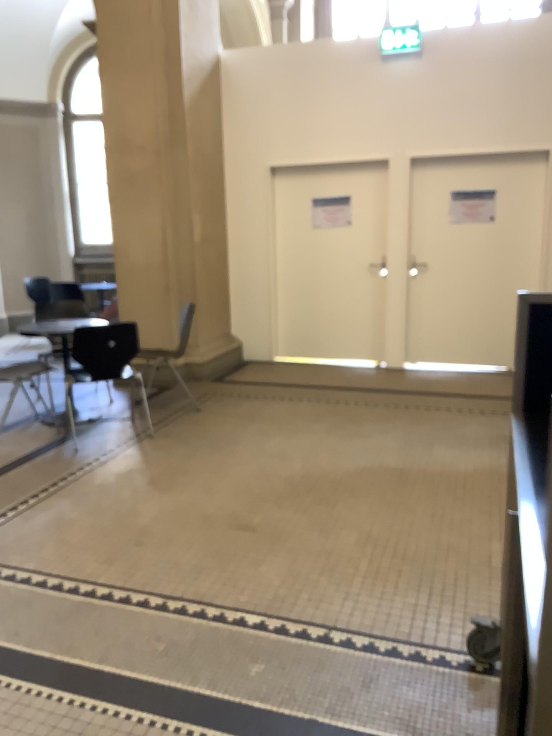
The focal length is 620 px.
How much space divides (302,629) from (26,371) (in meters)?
2.83

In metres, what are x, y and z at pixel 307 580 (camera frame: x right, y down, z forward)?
(0.12, 0.86, 2.48)

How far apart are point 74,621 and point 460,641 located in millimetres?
1367

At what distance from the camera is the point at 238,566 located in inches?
102

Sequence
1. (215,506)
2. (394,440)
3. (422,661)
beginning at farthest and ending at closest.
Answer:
(394,440), (215,506), (422,661)

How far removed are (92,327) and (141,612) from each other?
2387mm

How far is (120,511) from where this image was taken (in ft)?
10.3

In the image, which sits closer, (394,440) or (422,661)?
(422,661)

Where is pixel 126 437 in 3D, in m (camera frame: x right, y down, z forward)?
(-1.04, 0.49, 4.31)

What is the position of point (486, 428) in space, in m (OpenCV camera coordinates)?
(1.42, 0.42, 4.23)

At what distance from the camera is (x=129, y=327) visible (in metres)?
4.22

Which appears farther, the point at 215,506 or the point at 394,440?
the point at 394,440

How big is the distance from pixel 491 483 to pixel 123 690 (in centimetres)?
222

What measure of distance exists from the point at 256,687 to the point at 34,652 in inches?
31.0

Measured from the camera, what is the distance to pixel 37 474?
3.66 meters

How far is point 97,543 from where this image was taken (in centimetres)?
282

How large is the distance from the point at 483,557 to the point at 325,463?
1.30 metres

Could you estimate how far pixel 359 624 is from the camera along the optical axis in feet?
7.27

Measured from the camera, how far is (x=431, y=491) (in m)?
3.29

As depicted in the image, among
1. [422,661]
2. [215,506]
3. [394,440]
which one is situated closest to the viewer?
[422,661]

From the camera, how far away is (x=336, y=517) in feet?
9.95

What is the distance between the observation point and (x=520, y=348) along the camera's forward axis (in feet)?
5.86
